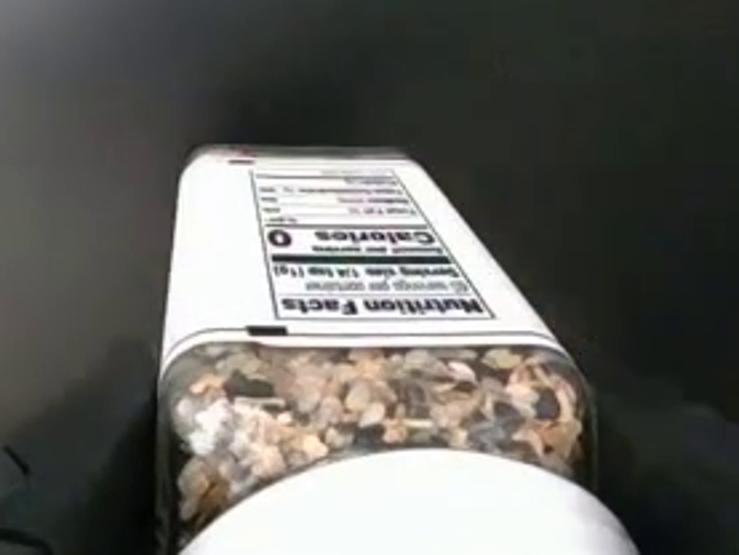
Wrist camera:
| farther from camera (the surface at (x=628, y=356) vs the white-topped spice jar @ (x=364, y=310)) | The surface at (x=628, y=356). |
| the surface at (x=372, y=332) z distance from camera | 3.5 inches. |
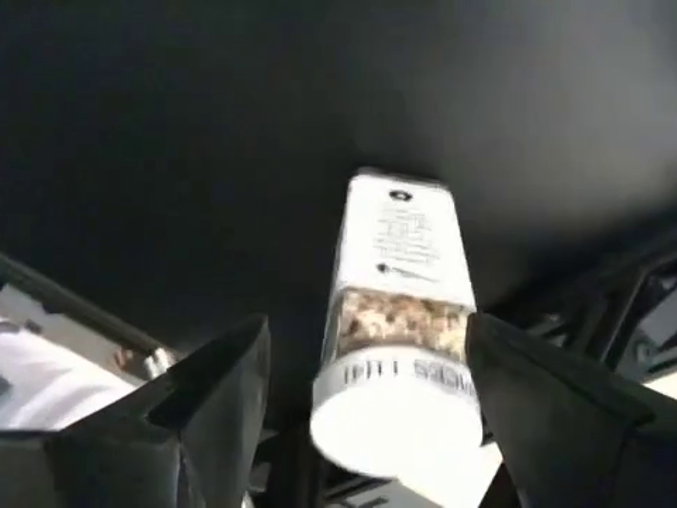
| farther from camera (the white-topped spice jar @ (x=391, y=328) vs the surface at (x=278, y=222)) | The surface at (x=278, y=222). |
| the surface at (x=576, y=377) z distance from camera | 2.9 inches. |
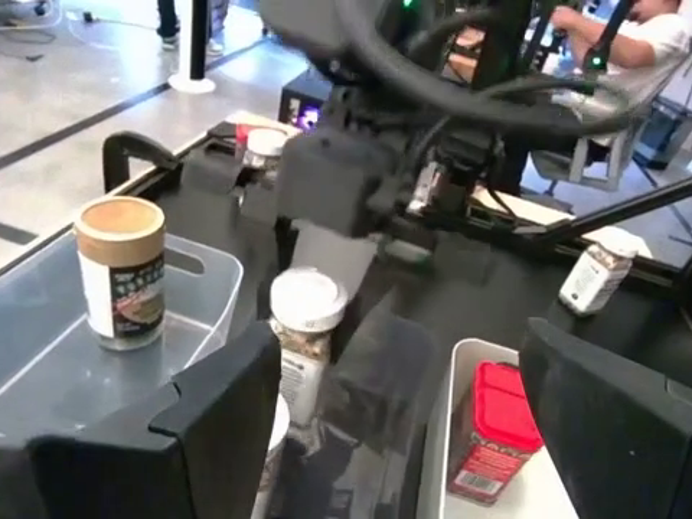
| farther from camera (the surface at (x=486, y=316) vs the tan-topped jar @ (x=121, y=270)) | The surface at (x=486, y=316). |
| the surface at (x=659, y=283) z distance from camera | 26.5 inches. |
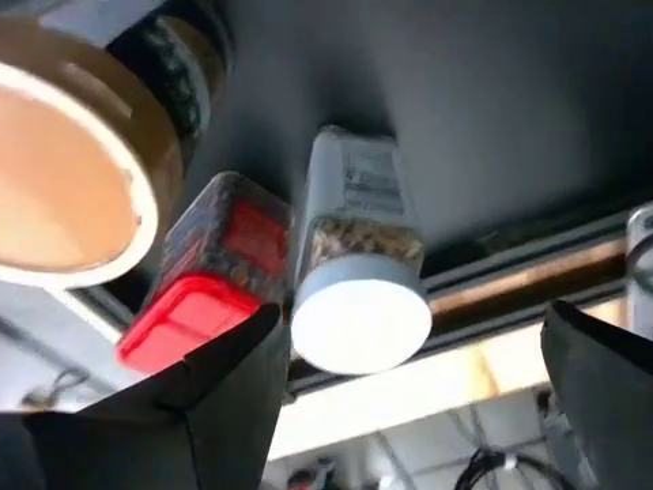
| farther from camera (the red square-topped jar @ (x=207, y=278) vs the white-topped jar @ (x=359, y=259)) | The red square-topped jar. |
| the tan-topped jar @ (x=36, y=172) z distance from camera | 4.9 inches. |
